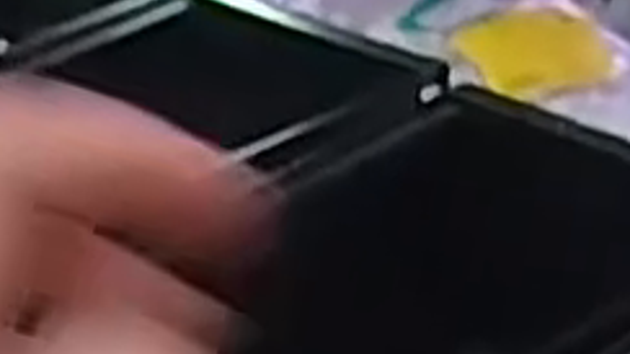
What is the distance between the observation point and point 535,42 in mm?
788

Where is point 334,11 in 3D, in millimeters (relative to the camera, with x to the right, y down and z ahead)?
(11, -88, 891)

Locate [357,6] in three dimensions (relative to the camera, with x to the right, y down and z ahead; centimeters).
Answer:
(2.3, -9.1, 89.0)

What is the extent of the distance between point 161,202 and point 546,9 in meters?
0.586

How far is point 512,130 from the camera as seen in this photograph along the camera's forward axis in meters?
0.622

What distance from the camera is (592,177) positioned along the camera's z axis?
0.650 metres

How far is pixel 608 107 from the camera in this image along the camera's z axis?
2.365 ft

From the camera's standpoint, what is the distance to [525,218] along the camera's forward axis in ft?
2.185

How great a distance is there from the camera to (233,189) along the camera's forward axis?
24.9 centimetres

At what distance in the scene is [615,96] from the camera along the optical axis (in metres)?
0.737

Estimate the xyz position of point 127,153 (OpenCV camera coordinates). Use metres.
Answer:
(-0.026, -0.003, 0.239)

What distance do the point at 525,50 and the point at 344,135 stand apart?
180mm

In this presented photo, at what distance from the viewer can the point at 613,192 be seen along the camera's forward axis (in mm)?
650

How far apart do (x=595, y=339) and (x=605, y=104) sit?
275 millimetres

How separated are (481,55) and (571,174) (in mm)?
137

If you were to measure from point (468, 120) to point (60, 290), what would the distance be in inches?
15.11
